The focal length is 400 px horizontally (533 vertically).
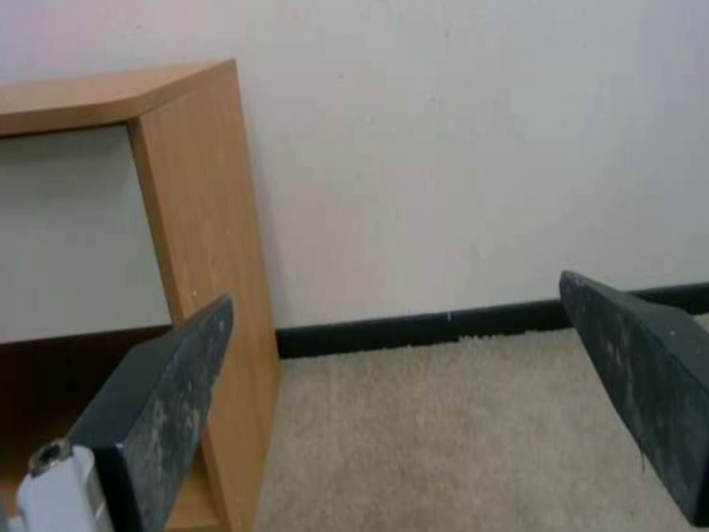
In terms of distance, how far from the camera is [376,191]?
0.73 meters

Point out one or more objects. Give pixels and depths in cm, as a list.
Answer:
- table [192,244]: 43.3 cm

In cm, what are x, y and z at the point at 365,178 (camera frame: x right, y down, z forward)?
(2.0, -11.7, 72.2)

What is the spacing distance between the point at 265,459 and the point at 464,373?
374 mm

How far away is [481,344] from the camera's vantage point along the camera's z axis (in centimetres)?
82.1

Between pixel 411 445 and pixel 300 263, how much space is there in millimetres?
318

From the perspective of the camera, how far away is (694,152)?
27.96 inches

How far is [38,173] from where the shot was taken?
35.3cm

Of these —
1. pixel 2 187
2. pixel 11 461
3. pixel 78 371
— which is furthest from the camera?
pixel 78 371

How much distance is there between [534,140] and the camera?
0.70 metres

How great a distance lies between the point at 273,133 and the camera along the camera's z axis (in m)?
0.69

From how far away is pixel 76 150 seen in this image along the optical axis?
0.35 meters

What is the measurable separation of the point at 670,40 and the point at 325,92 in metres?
0.57

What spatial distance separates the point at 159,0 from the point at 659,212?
3.008 ft

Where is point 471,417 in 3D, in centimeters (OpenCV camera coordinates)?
(19.8, 19.2, 68.5)

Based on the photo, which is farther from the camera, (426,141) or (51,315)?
(426,141)

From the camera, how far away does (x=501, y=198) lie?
73.8cm

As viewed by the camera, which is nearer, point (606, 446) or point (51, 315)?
point (51, 315)
